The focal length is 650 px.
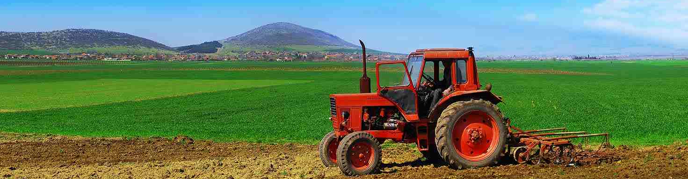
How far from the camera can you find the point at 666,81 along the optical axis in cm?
5438

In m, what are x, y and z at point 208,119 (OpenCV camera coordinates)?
(-4.92, 1.09, 23.47)

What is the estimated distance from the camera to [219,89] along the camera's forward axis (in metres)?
45.7

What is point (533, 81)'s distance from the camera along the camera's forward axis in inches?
2380

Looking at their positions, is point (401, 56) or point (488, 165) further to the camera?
point (401, 56)

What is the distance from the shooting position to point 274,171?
10.9 metres

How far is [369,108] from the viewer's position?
10.8m

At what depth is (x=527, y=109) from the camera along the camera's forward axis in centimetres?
2758

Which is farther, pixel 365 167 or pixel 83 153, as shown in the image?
pixel 83 153

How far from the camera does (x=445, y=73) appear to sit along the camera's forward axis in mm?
10814

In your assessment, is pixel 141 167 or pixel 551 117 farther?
pixel 551 117

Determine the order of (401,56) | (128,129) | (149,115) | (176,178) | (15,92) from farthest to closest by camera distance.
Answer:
(15,92)
(149,115)
(128,129)
(401,56)
(176,178)

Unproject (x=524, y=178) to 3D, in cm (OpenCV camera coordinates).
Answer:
(259, 128, 948)

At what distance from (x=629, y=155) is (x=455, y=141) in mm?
3380

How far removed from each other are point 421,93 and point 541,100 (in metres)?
23.5

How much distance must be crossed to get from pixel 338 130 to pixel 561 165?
362 cm

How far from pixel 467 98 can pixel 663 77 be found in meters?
64.6

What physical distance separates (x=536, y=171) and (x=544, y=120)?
483 inches

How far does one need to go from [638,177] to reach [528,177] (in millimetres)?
1454

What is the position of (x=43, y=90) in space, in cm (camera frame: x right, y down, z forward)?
(-2125, 7, 4539)

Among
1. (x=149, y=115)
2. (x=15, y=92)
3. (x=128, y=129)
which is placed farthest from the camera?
(x=15, y=92)

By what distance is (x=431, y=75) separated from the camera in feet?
35.2

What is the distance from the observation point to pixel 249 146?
47.2ft
